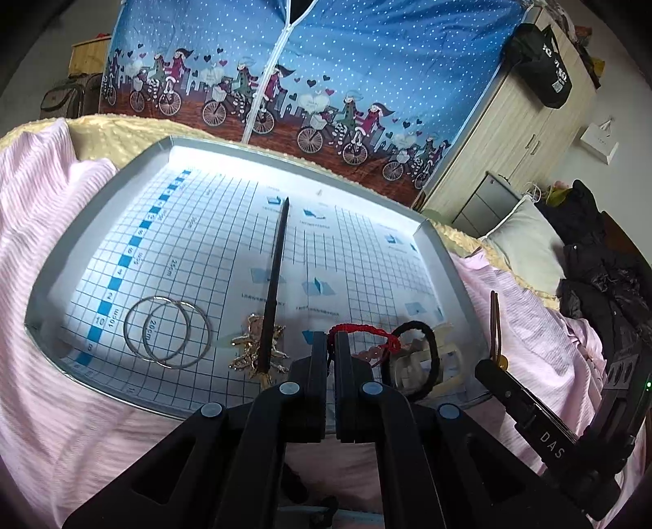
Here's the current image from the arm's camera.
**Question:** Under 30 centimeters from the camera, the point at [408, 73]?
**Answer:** No

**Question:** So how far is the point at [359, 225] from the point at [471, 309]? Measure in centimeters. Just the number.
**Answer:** 15.9

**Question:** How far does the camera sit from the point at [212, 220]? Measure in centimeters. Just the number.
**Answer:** 19.4

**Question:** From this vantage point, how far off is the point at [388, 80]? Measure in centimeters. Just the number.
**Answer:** 62.9

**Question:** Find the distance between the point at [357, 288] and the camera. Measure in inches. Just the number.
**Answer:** 8.7

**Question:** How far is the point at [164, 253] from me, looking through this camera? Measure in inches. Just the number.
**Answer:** 6.1

